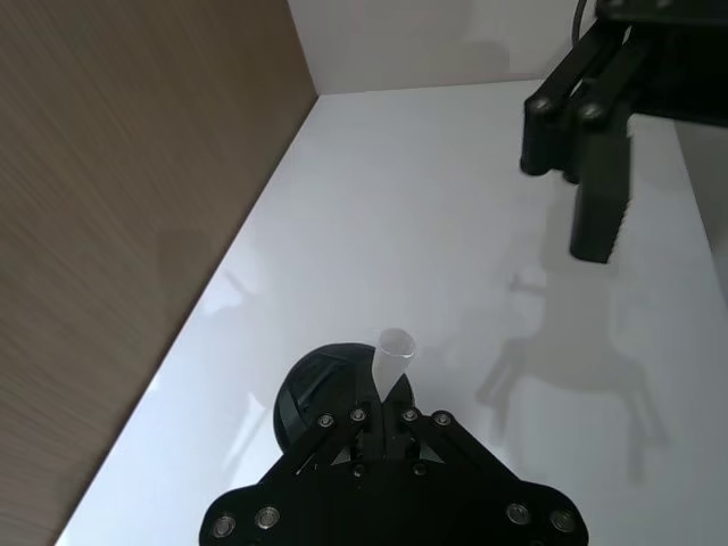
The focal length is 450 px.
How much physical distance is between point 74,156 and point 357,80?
0.49m

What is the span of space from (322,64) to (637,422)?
645mm

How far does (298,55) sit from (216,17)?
8.29 inches

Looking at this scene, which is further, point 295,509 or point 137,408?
point 137,408

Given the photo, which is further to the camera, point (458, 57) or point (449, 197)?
point (458, 57)

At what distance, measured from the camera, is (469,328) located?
0.41 m

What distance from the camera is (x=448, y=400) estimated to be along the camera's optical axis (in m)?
0.37

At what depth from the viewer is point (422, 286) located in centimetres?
45.4

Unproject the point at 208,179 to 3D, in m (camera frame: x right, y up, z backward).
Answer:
(-0.175, 0.110, -0.507)

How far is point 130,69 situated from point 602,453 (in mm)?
492

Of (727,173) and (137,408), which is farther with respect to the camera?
(727,173)

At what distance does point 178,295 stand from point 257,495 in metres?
0.39

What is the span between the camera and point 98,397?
1.272 feet

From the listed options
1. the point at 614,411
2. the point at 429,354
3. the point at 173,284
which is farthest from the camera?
the point at 173,284

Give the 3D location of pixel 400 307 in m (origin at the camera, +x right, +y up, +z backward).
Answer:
(0.037, -0.032, -0.440)

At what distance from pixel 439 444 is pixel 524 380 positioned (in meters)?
0.24

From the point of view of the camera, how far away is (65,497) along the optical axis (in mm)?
364

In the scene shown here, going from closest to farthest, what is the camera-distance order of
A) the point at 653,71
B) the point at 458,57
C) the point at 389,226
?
the point at 653,71
the point at 389,226
the point at 458,57

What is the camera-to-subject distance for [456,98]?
69.9 cm

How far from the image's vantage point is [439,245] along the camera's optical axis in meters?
0.49

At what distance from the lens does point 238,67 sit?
541 millimetres

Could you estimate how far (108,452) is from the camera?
401mm

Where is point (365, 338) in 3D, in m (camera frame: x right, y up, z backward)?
(0.003, -0.059, -0.424)
